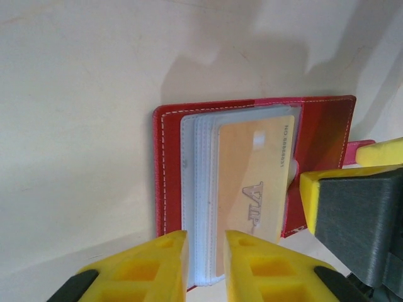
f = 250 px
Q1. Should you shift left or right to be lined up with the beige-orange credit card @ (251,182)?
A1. right

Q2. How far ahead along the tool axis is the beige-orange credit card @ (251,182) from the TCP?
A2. approx. 3.9 cm

